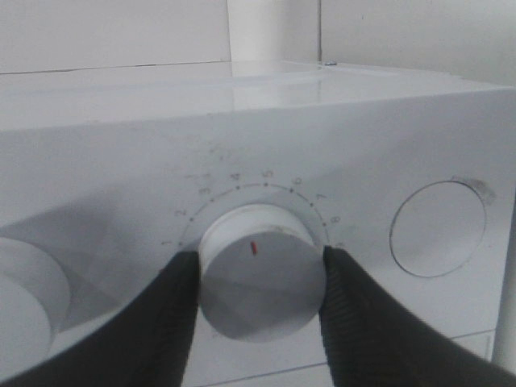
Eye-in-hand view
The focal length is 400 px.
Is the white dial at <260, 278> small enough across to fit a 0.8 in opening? no
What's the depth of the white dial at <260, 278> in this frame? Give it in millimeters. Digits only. 110
